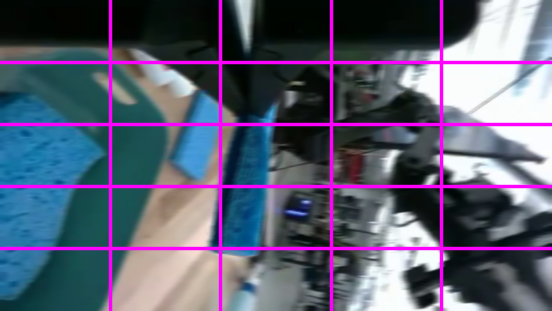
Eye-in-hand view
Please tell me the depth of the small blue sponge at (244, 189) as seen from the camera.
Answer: ~9.4cm.
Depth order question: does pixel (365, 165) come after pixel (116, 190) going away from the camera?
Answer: Yes.
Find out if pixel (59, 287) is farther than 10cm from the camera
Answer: Yes.
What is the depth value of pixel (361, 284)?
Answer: ~456.0cm.
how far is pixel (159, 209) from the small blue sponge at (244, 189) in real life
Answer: ~25.9cm.
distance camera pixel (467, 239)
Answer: ~32.2cm.
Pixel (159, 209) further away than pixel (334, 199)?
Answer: No.
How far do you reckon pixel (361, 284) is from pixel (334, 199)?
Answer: ~167.3cm.
